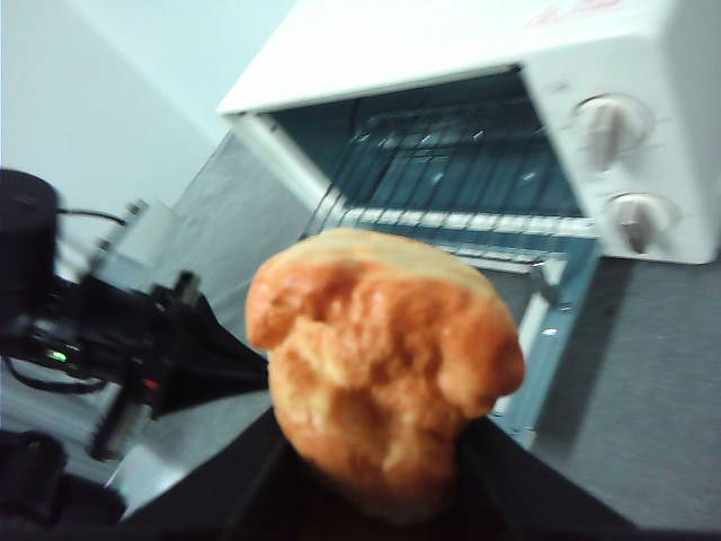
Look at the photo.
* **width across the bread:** 4.3 centimetres.
